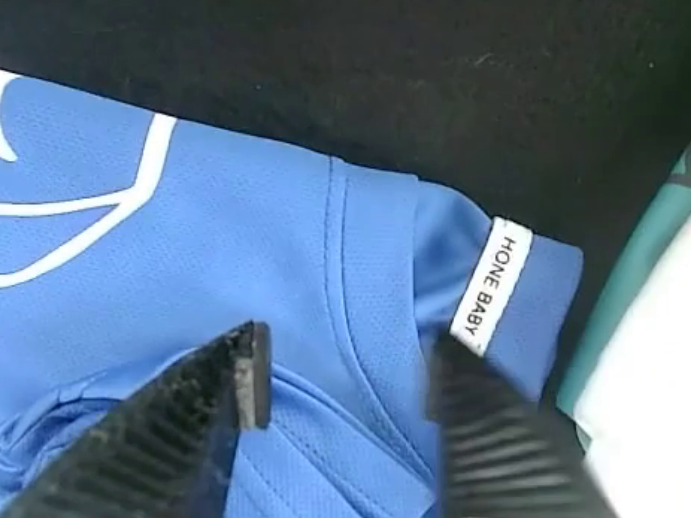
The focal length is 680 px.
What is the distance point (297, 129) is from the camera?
18.9 centimetres

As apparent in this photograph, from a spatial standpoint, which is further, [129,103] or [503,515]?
[129,103]

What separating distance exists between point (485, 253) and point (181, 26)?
0.100 m

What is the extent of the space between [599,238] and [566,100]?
4.1 cm

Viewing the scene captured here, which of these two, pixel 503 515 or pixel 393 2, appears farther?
pixel 393 2

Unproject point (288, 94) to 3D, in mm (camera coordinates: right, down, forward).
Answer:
(-16, -46, 186)

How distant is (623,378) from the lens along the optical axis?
0.522ft

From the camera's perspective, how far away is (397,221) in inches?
6.67

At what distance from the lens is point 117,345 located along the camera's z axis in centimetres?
16.7

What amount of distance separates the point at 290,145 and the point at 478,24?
2.48 inches

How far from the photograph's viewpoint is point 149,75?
0.181m

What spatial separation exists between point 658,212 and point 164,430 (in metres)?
0.156

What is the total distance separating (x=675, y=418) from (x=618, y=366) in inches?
0.61

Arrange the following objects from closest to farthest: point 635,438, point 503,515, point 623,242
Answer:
point 503,515 < point 635,438 < point 623,242

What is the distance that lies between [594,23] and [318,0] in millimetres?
76

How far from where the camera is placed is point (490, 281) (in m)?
0.172

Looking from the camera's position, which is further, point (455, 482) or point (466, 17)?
point (466, 17)

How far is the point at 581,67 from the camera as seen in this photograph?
193mm

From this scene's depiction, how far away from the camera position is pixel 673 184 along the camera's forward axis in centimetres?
19.8

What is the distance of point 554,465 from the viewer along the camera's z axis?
0.323 ft

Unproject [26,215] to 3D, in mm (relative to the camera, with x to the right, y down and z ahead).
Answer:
(-81, -11, 166)

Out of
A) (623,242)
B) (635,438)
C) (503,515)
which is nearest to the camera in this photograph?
(503,515)

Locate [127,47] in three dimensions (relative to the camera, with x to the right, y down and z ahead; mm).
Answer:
(-59, -58, 179)
